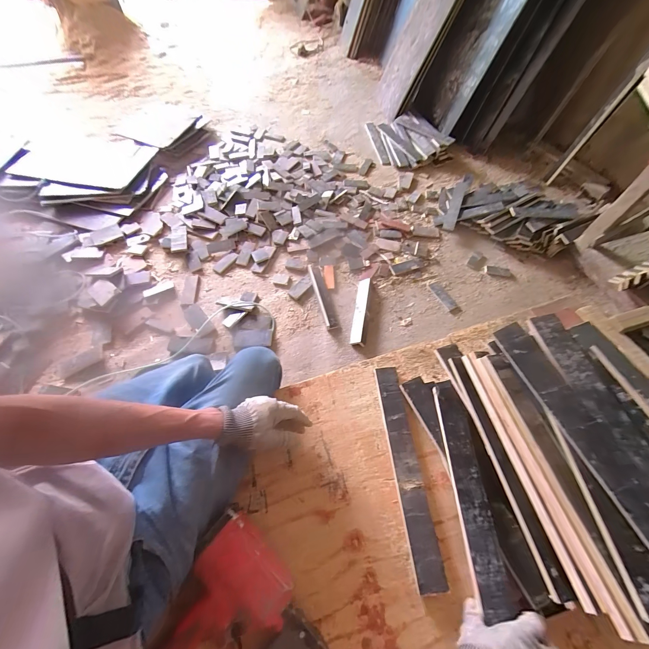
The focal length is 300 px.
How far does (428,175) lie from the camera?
2159mm

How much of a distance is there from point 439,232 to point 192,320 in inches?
60.65

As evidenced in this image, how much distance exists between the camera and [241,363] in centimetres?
62.4

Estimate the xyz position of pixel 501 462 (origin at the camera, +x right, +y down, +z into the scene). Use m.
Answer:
(0.299, 0.232, 0.507)

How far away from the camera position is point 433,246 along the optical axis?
1.805 metres

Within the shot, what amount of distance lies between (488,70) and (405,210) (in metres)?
1.152

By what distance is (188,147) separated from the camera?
2.246 metres

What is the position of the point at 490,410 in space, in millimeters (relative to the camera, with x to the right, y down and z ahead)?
(293, 152, 531)

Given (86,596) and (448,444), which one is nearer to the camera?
(86,596)

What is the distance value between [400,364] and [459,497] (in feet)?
0.897

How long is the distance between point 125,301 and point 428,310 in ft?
5.310

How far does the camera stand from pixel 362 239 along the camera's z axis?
6.007 feet

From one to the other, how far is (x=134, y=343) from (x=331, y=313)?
997mm

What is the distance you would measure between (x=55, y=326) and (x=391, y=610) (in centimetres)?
195.3

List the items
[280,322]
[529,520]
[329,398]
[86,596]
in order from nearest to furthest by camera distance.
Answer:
[86,596] → [529,520] → [329,398] → [280,322]

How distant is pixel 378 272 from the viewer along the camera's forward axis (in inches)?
66.36

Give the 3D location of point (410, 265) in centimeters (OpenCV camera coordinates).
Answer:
(49.7, -34.3, 173.1)

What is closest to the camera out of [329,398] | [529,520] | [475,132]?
[529,520]

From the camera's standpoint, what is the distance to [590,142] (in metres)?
1.938

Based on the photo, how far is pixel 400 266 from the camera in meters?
1.726

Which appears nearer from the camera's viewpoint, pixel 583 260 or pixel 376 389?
pixel 376 389

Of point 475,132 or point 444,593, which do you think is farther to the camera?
point 475,132

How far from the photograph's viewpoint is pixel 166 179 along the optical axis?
83.51 inches
